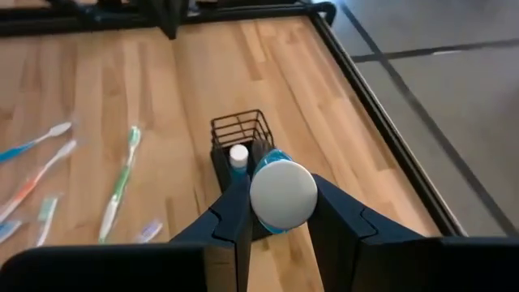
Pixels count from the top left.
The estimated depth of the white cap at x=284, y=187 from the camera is 3 inches.
